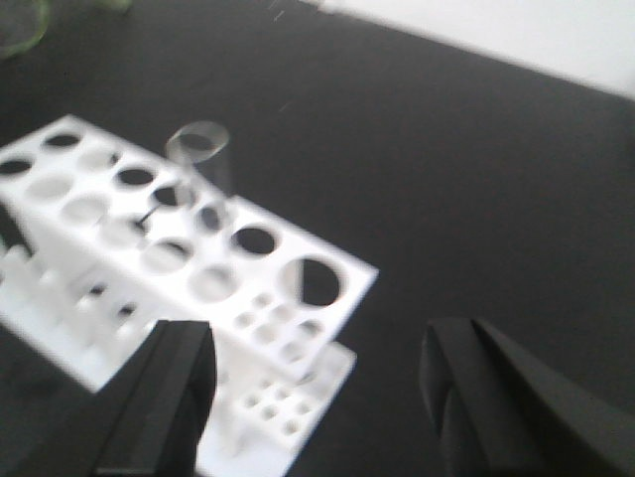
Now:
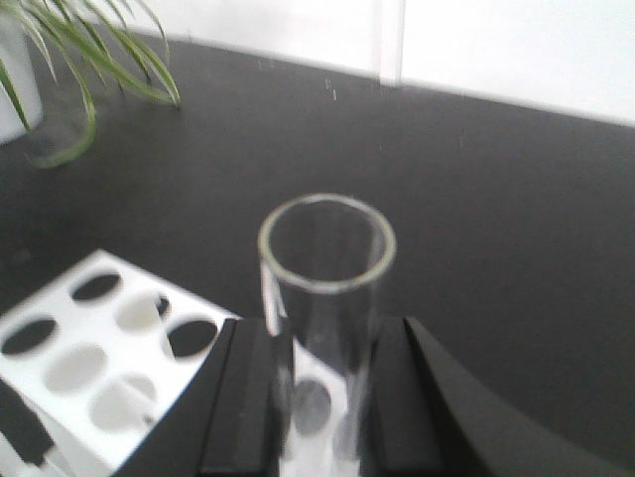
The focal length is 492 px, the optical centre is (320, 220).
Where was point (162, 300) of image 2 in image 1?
[117, 152]
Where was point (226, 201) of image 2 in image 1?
[170, 100]
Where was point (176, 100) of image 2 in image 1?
[125, 5]
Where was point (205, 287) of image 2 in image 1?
hidden
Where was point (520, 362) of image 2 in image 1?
[388, 231]
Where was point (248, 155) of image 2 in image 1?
[192, 63]
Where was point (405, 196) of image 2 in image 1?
[326, 109]
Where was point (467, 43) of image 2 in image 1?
out of view
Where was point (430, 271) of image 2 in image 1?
[335, 167]
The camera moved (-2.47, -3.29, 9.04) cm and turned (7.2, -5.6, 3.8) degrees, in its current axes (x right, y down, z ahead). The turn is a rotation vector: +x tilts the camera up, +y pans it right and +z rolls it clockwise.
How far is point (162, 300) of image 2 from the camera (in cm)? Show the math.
In image 1: (117, 152)
Lens distortion: small
Without the rotation = (117, 152) rotated by (-7.2, 5.6, -3.8) degrees = (171, 227)
Shift in y = 227 - 300 = -73 px
Pixels from centre = 227 - 220 = 7 px
Depth = (focal length * move down - pixels from centre * move ahead) / shift = (492 * (-3.29) - 7 * 9.04) / (-73) = (-1618.68 - 63.28) / (-73) = -1681.96 / (-73) = 23.0 cm
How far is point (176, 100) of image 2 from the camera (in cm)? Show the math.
In image 1: (125, 5)
Lens distortion: small
Without the rotation = (125, 5) rotated by (-7.2, 5.6, -3.8) degrees = (175, 91)
Shift in y = 91 - 100 = -9 px, too small to triangulate
Depth by eye ~ 65.9 cm
